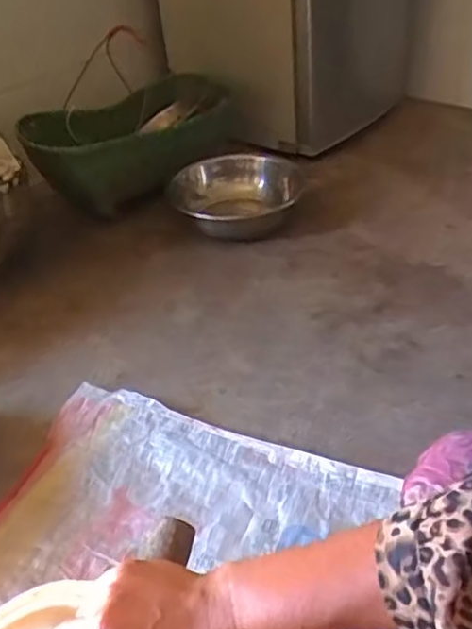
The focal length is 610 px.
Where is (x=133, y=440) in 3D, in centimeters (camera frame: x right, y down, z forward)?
(-16.4, 20.2, 97.0)

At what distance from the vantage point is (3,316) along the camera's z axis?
1411 millimetres

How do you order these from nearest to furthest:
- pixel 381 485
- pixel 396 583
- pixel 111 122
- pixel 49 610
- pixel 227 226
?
1. pixel 396 583
2. pixel 49 610
3. pixel 381 485
4. pixel 227 226
5. pixel 111 122

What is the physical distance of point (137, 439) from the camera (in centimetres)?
97.3

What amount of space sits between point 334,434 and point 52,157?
36.88 inches

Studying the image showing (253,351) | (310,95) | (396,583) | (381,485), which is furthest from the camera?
(310,95)

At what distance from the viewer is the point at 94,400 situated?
1.066 metres

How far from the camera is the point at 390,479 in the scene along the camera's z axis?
0.871 m

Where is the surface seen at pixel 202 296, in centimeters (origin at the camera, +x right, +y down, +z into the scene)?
(-7.6, -4.2, 139.1)

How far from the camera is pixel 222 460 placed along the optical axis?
932mm

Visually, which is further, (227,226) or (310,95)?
(310,95)

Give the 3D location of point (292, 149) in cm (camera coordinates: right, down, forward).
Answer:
(17.4, -50.9, 190.2)

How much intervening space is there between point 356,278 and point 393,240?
17.4 cm

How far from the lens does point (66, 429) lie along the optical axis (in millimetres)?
1007

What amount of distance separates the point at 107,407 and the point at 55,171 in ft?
2.366

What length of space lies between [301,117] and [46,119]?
1.002 metres

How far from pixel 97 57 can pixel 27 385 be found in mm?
1015

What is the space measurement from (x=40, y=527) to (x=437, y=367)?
0.719m

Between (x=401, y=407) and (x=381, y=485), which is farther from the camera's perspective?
(x=401, y=407)

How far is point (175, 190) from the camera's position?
1.517 metres

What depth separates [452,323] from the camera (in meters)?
1.187

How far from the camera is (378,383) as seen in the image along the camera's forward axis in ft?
3.514

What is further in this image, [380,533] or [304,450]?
[304,450]
